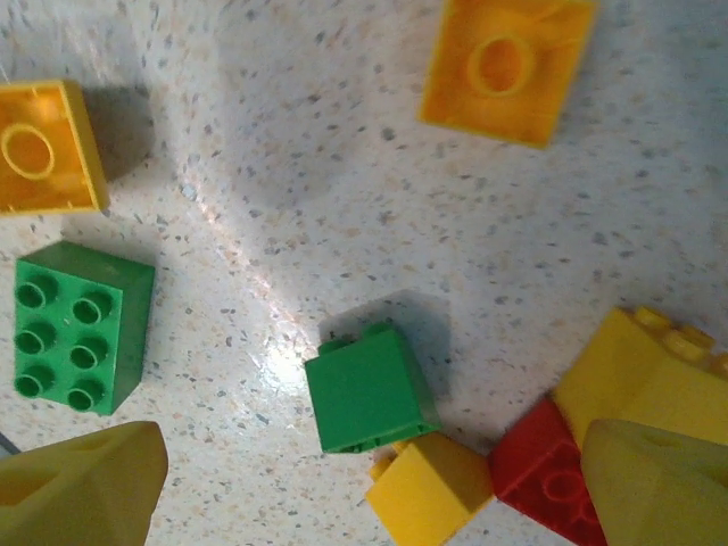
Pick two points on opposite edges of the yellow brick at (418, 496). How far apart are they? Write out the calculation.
Real size ≈ 4.0 cm
Edges: (385, 527), (470, 450)
Apparent size = sqrt((470 - 385)^2 + (527 - 450)^2) = 115 px
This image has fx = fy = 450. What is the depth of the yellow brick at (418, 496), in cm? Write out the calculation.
Depth = focal length * real size / apparent size = 450 * 4.0 / 115 = 15.7 cm
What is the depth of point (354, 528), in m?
0.184
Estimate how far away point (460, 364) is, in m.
0.152
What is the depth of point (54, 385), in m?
0.140
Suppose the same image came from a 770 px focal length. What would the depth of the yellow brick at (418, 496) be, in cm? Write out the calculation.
Depth = focal length * real size / apparent size = 770 * 4.0 / 115 = 26.8 cm
